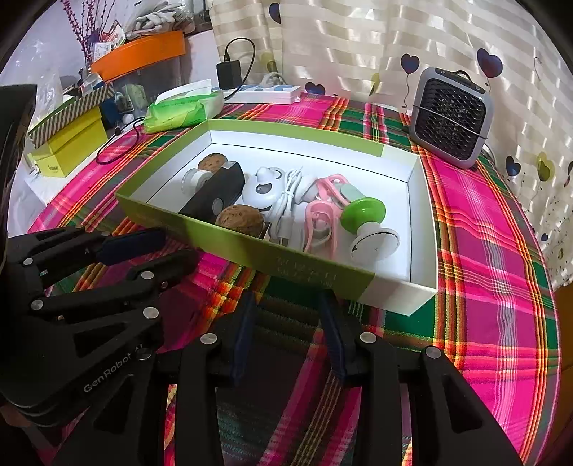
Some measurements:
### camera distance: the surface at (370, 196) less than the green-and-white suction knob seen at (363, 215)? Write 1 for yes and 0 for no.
0

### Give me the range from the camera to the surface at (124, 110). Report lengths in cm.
about 40.7 centimetres

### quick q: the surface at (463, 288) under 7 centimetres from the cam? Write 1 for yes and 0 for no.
0

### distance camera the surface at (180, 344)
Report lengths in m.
about 0.107 metres

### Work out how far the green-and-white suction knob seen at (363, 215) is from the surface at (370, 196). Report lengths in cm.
about 6.2 centimetres

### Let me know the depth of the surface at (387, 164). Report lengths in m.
about 0.198 metres

